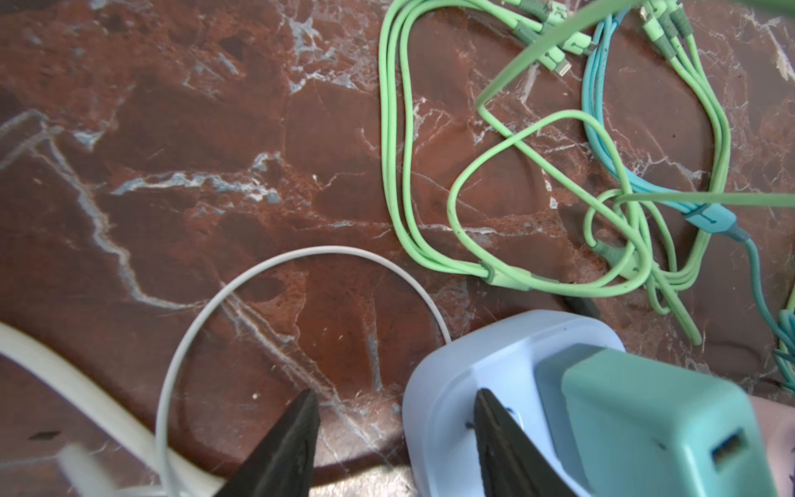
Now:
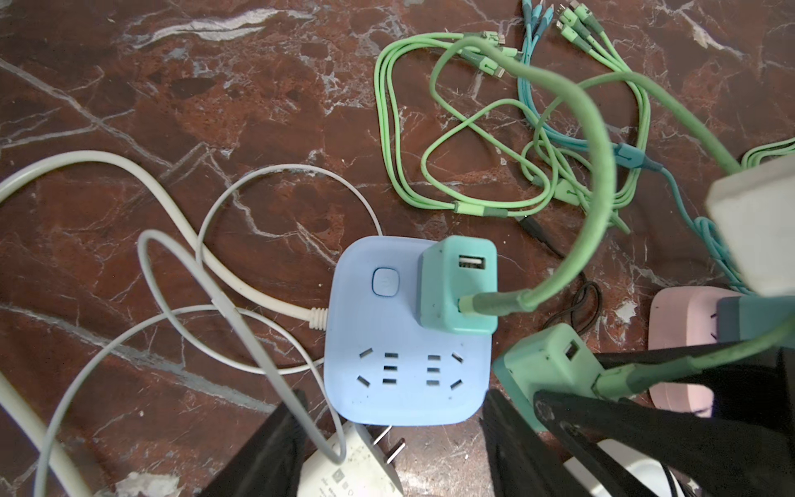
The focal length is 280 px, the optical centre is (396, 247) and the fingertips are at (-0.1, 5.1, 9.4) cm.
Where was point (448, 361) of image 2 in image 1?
out of view
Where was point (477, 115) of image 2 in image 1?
[527, 131]
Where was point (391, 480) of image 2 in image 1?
out of view
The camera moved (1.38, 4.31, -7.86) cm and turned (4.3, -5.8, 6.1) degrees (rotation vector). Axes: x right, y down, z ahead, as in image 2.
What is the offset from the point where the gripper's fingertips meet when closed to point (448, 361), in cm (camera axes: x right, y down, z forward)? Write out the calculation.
In image 1: out of view, so can't triangulate
Depth by eye ≈ 16.2 cm
Right of the camera ≈ 3.0 cm
Down from the camera ≈ 6.2 cm
Offset = (right, down, depth) - fingertips = (3.0, 6.2, 16.2) - (-0.1, 5.1, 9.4) = (3.1, 1.1, 6.8) cm
Between the fingers? no
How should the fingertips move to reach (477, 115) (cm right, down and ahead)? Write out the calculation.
In image 1: (527, 131)
Lens distortion: small
Corrected for the turn = (527, 131) rotated by (-4.3, 5.8, -6.1) degrees = (546, 135)
Shift in x = 546 - 477 = 69 px
Pixels from centre = 546 - 396 = 150 px
Depth = (focal length * move right - pixels from centre * move ahead) / shift = (280 * 1.38 - 150 * (-7.86)) / 69 = (386.4 - (-1179)) / 69 = 1565.4 / 69 = 22.7 cm
Right of the camera ≈ 6.6 cm
Down from the camera ≈ -10.0 cm
Offset = (right, down, depth) - fingertips = (6.6, -10.0, 22.7) - (-0.1, 5.1, 9.4) = (6.7, -15.1, 13.3) cm
Between the fingers? no
